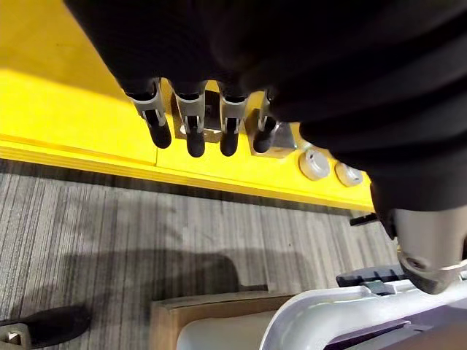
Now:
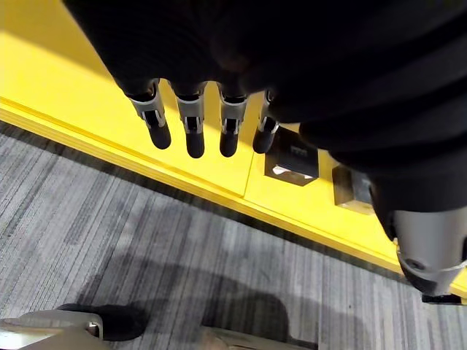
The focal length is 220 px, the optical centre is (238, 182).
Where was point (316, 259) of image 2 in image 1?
[253, 212]
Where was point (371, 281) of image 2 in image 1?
[304, 219]
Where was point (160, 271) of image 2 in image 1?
[93, 263]
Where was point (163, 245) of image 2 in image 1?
[90, 236]
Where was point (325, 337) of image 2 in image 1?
[272, 276]
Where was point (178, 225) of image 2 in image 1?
[103, 212]
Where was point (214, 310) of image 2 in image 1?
[162, 284]
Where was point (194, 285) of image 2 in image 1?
[136, 266]
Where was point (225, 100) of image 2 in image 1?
on the gripper
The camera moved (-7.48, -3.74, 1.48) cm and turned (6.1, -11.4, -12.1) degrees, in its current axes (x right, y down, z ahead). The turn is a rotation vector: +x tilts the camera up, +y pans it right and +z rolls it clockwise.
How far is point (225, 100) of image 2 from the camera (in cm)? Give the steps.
In image 1: it moves with the camera, so can't triangulate
Estimated depth ≈ 12.5 cm
